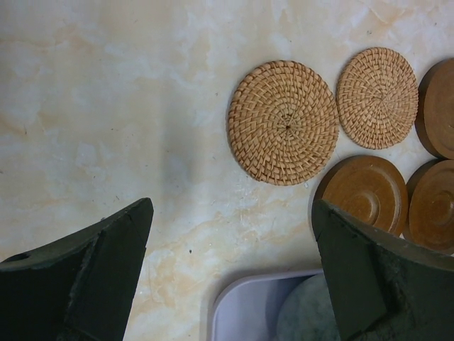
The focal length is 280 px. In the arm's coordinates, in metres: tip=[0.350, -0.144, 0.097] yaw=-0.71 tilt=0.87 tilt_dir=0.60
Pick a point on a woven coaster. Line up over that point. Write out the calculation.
Woven coaster: pixel (282, 114)
Going straight down, the gripper lands at: (204, 191)
Gap right in the image: about 0.068 m
Gap up in the image: about 0.064 m
Image right, in the arm's axes = (cos(yaw), sin(yaw)) = (cos(-0.71), sin(-0.71)) = (0.758, -0.652)
Image up, in the arm's axes = (-sin(yaw), cos(yaw)) = (0.652, 0.758)
Move = gap right * image right + gap up * image up = 0.068 * (0.758, -0.652) + 0.064 * (0.652, 0.758) = (0.093, 0.004) m
Target = tip + move = (0.350, -0.144) + (0.093, 0.004) = (0.443, -0.140) m
Distance to move = sqrt(0.093^2 + 0.004^2) = 0.093 m
Lined up before moving (within 0.02 m)? 0.093 >= 0.02, so no
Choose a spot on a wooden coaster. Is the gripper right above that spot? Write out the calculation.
Wooden coaster: pixel (364, 185)
Going straight down, the gripper lands at: (204, 191)
Gap right in the image: about 0.158 m
Gap up in the image: about 0.000 m
Image right, in the arm's axes = (cos(yaw), sin(yaw)) = (cos(-0.71), sin(-0.71)) = (0.758, -0.652)
Image up, in the arm's axes = (-sin(yaw), cos(yaw)) = (0.652, 0.758)
Move = gap right * image right + gap up * image up = 0.158 * (0.758, -0.652) + 0.000 * (0.652, 0.758) = (0.120, -0.103) m
Target = tip + move = (0.350, -0.144) + (0.120, -0.103) = (0.470, -0.247) m
Distance to move = sqrt(0.120^2 + (-0.103)^2) = 0.158 m
Lined up (within 0.02 m)? 0.158 >= 0.02, so no
